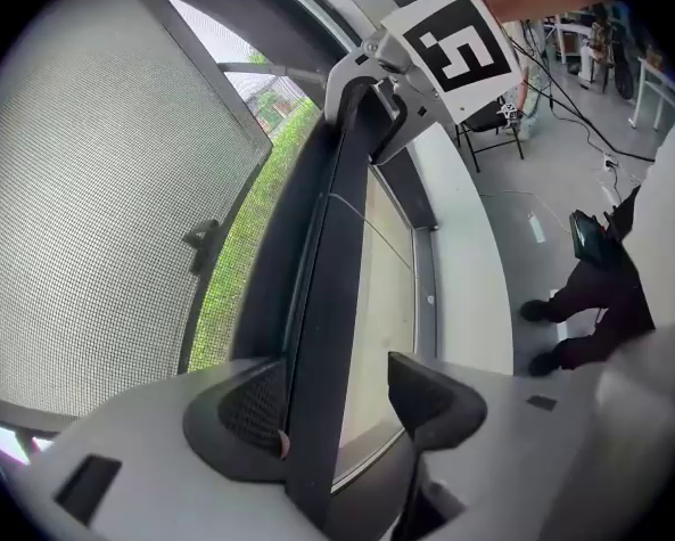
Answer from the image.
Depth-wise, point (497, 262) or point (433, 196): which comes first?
point (497, 262)
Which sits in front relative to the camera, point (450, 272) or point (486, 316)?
point (486, 316)
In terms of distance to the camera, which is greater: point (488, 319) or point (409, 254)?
point (409, 254)
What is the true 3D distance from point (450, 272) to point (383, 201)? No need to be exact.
about 43 cm
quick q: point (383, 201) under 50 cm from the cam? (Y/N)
N
